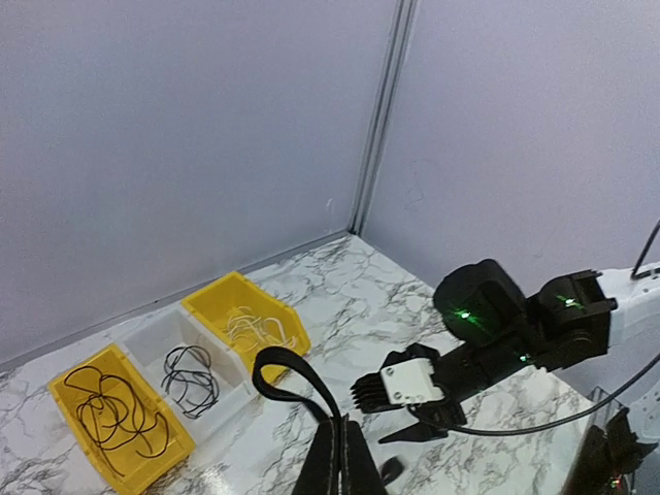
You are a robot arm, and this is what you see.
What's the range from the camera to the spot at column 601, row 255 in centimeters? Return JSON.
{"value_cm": 51.6}
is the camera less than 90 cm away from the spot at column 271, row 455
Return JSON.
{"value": true}
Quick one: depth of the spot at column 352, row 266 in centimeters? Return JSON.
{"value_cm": 78.0}
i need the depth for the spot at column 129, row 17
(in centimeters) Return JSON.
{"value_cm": 32.5}
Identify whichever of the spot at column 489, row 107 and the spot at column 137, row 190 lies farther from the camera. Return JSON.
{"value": "spot at column 489, row 107"}
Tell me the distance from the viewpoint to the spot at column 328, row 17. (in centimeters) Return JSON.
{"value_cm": 53.5}
